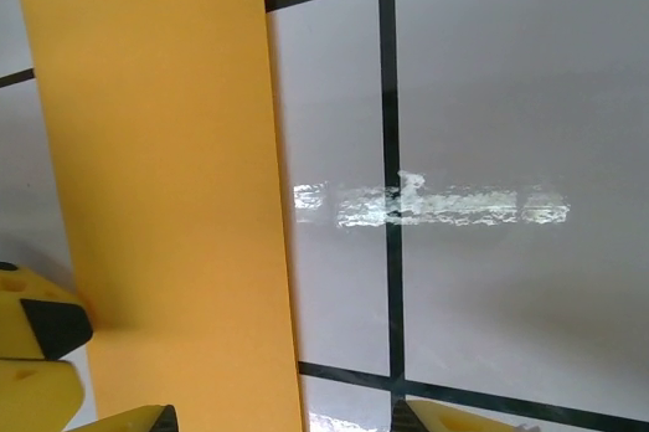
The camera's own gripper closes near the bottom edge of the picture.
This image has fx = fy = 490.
Q1. Is the paper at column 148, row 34 located on the left relative to the gripper in this image?
A1. Yes.

